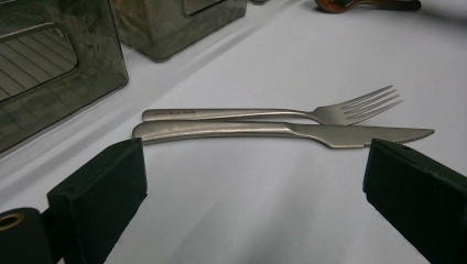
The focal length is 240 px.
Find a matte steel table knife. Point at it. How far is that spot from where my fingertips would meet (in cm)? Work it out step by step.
Where the fingertips would meet: pixel (253, 148), depth: about 11.4 cm
Matte steel table knife: pixel (340, 136), depth: about 17.7 cm
Forward = object depth - fingertip depth = 17.7 - 11.4 = 6.3 cm
Right of the fingertips: about 7.0 cm
Down from the fingertips: about -0.4 cm
Total distance = sqrt(forward^2 + right^2 + down^2) = sqrt(6.3^2 + 7.0^2 + (-0.4)^2) = 9.4 cm
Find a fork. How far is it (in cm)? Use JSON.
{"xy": [347, 112], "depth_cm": 20.1}
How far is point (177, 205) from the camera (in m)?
0.136
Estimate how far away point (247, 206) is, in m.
0.139
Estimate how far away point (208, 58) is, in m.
0.237
